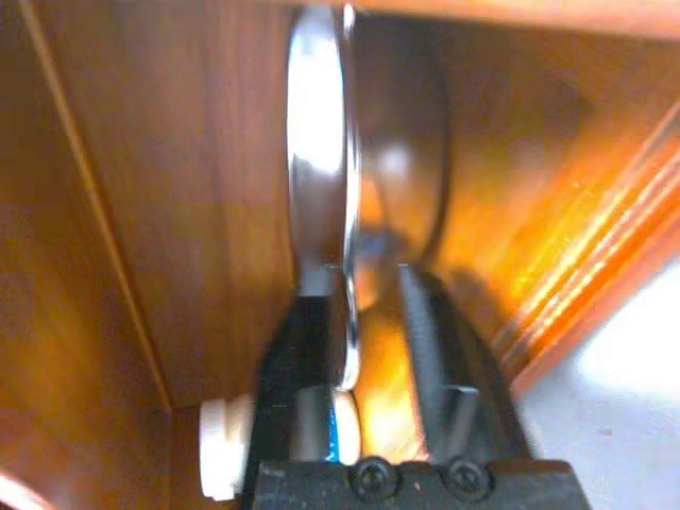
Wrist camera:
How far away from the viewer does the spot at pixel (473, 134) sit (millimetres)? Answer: 113 mm.
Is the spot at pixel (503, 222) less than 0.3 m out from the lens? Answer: Yep
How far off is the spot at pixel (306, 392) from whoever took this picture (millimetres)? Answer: 77 mm or so.
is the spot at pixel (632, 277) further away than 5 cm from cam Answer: Yep
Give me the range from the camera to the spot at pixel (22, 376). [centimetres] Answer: It's roughly 10.3 cm from the lens.
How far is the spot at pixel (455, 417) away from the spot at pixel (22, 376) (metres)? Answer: Around 0.103 m, point to point.
